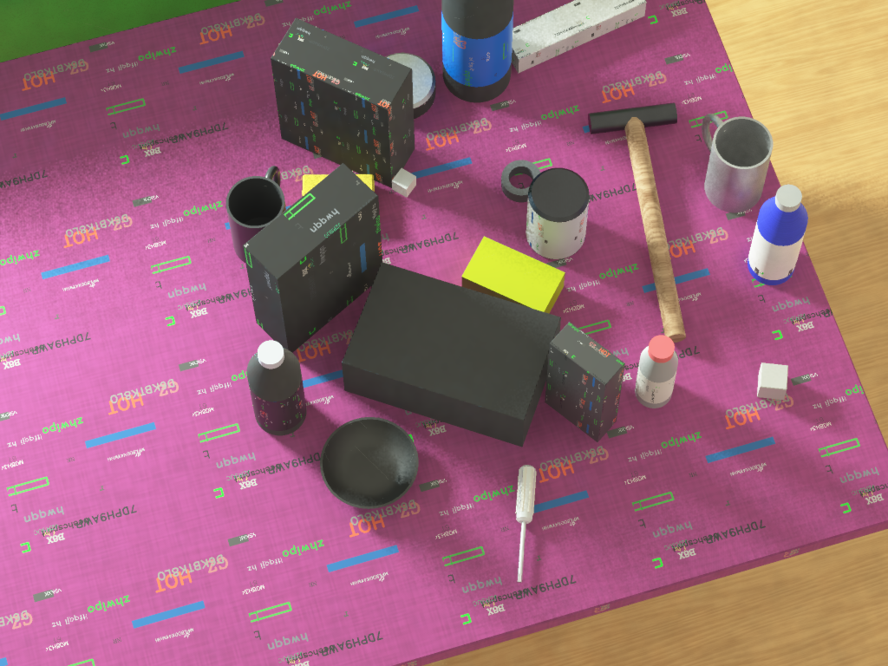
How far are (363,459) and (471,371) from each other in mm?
171

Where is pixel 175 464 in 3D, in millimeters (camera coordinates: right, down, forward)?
(-321, 157, 2932)

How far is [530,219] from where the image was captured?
2.987m

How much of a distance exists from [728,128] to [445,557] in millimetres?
633

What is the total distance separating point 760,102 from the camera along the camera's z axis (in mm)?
4173

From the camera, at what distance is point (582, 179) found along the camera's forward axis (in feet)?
9.734

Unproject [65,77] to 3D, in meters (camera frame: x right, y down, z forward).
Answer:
(-0.487, -0.329, 3.154)

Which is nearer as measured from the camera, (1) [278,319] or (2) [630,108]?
(1) [278,319]

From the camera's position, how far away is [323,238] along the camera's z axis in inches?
110.90

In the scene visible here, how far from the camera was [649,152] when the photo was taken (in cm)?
308.5

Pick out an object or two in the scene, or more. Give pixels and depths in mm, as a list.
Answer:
- bottle (778, 237): 2910 mm
- hammer (648, 199): 3047 mm

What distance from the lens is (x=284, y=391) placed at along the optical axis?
2.835 meters

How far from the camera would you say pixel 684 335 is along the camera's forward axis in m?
2.977

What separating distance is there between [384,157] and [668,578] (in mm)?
624

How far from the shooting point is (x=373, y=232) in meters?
2.909

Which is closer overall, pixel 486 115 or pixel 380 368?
pixel 380 368

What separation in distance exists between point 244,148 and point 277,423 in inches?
15.69
